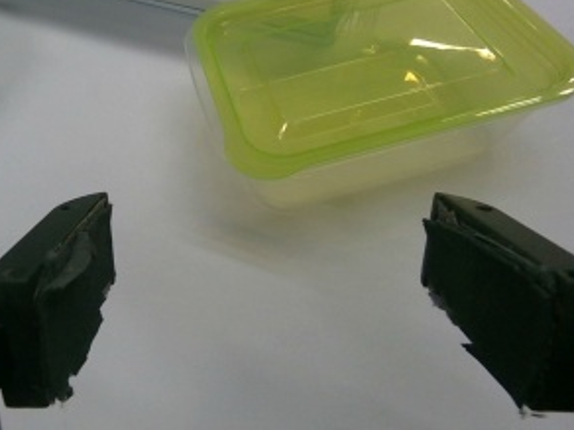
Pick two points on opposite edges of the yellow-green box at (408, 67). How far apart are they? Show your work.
Real size ≈ 14.9 cm
Opposite edges: (207, 118), (554, 31)
Size in pixels = sqrt((554 - 207)^2 + (118 - 31)^2) = 358 px
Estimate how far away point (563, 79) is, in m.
0.17
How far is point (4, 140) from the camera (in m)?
0.25
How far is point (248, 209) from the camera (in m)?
0.21
